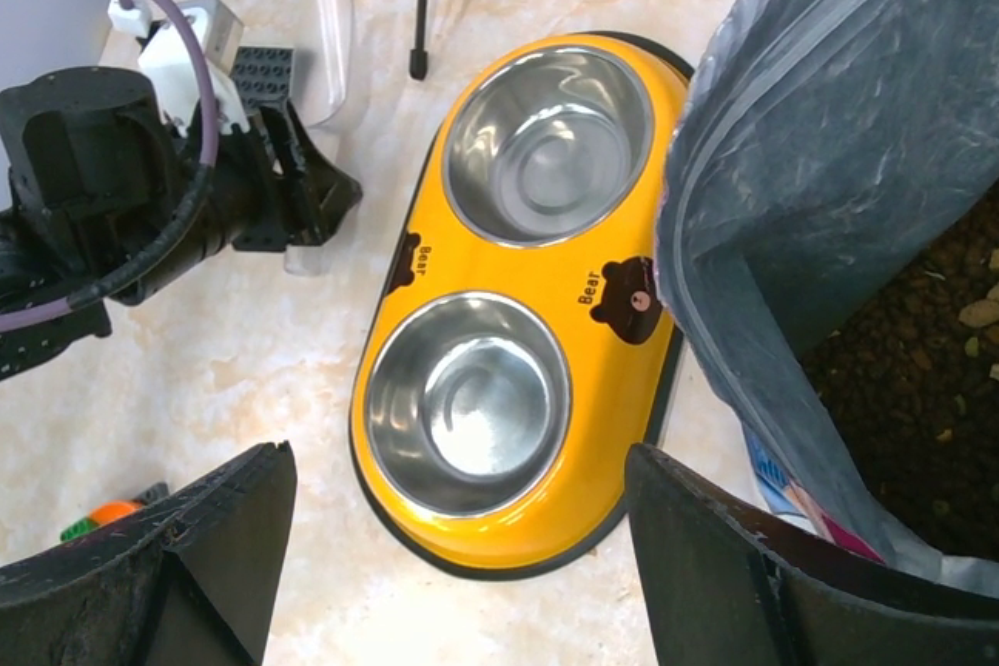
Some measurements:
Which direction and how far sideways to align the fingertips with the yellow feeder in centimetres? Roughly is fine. Right: 4 cm
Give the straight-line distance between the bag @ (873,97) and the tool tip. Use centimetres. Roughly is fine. Approximately 11 cm
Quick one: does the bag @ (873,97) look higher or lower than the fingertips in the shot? Higher
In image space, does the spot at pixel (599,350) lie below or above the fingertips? Above
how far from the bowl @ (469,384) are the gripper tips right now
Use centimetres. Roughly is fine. Approximately 30 cm
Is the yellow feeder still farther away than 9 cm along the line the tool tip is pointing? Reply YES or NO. YES
